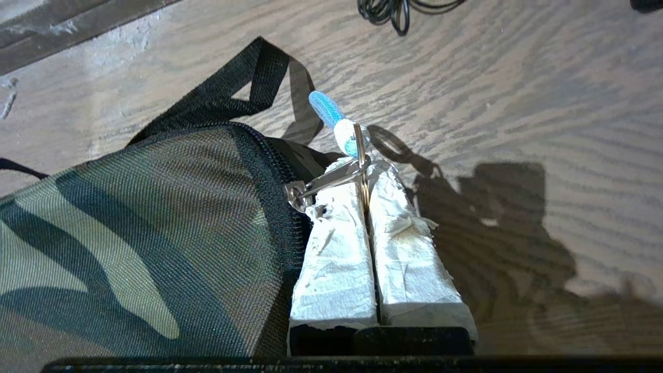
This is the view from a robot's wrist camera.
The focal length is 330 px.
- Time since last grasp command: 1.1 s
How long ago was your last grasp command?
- 1.1 s
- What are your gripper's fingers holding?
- A metal zipper pull with a light blue end
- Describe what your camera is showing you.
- A camouflage-patterned bag with black trim and a black strap lies on a wood-grain surface at the left. In front of it, white-wrapped gripper fingers hold a metal zipper pull with a light blue end. A dark cable lies near the top edge, and shadows fall to the right.
- From where this photo was taken, how far away is the bag located at (130, 233), in cm? Answer in a sentence.
- The distance from the camera to the bag located at (130, 233) is 16.6 cm.
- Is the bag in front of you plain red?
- No, it has a camouflage pattern.
